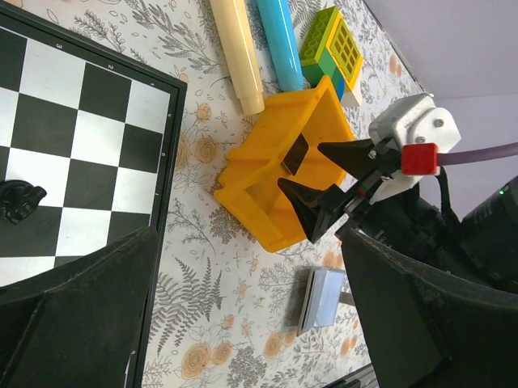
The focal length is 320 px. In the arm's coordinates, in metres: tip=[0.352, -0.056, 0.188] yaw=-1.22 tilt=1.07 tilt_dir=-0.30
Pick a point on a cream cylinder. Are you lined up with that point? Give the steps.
Cream cylinder: pixel (231, 18)
Going straight down, the gripper lands at: (109, 205)
Error right in the image ≈ 0.119 m
Error up in the image ≈ 0.176 m
Image right, in the arm's axes = (cos(yaw), sin(yaw)) = (cos(-1.22), sin(-1.22)) = (0.344, -0.939)
Image up, in the arm's axes = (-sin(yaw), cos(yaw)) = (0.939, 0.344)
Move = error right × image right + error up × image up = 0.119 × (0.344, -0.939) + 0.176 × (0.939, 0.344) = (0.206, -0.051) m
Goal = tip + move = (0.352, -0.056) + (0.206, -0.051) = (0.558, -0.107) m
Length of the move = √(0.206² + (-0.051)²) = 0.212 m
Lined up (within 0.02 m)? 0.212 ≥ 0.02, so no
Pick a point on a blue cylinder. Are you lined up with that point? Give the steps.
Blue cylinder: pixel (279, 42)
Going straight down, the gripper lands at: (109, 205)
Error right in the image ≈ 0.203 m
Error up in the image ≈ 0.177 m
Image right, in the arm's axes = (cos(yaw), sin(yaw)) = (cos(-1.22), sin(-1.22)) = (0.344, -0.939)
Image up, in the arm's axes = (-sin(yaw), cos(yaw)) = (0.939, 0.344)
Move = error right × image right + error up × image up = 0.203 × (0.344, -0.939) + 0.177 × (0.939, 0.344) = (0.236, -0.130) m
Goal = tip + move = (0.352, -0.056) + (0.236, -0.130) = (0.588, -0.186) m
Length of the move = √(0.236² + (-0.130)²) = 0.269 m
Lined up (within 0.02 m)? 0.269 ≥ 0.02, so no
